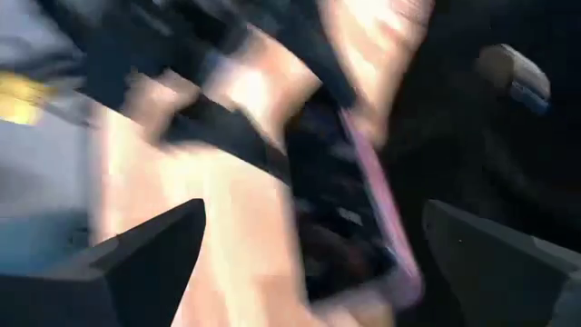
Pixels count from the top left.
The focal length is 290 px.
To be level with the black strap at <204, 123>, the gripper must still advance 109 millimeters.
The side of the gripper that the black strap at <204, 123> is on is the left.
